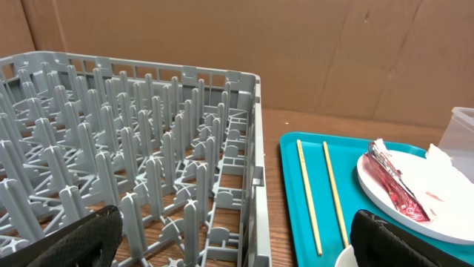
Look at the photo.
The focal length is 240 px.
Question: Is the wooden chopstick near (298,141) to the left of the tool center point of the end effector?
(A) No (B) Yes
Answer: (A)

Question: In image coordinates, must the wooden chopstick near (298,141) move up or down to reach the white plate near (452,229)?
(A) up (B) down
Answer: (B)

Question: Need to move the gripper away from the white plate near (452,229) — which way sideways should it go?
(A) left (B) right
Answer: (A)

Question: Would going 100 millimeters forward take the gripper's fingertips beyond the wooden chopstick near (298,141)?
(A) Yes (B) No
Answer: (B)

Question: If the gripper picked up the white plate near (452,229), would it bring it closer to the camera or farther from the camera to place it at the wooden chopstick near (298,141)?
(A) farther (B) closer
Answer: (A)

